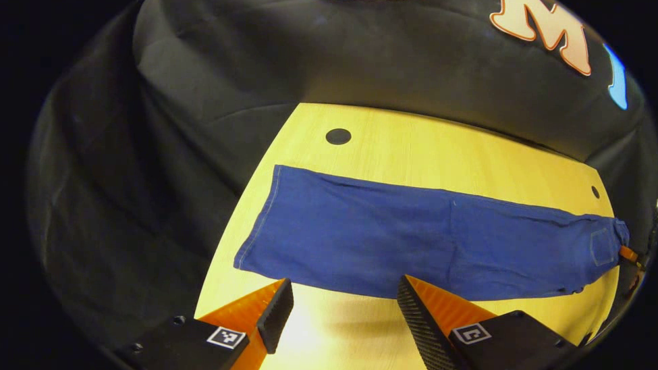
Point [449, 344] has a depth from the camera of 5 cm.
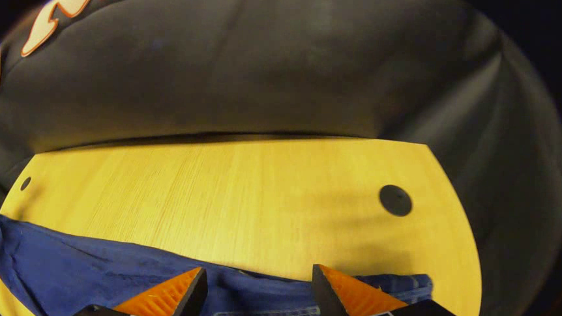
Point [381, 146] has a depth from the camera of 34 cm.
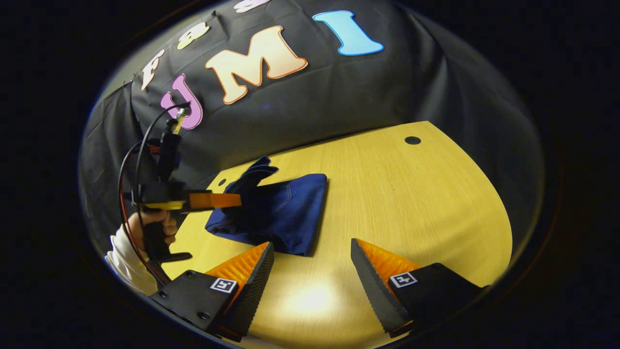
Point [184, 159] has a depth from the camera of 73 cm.
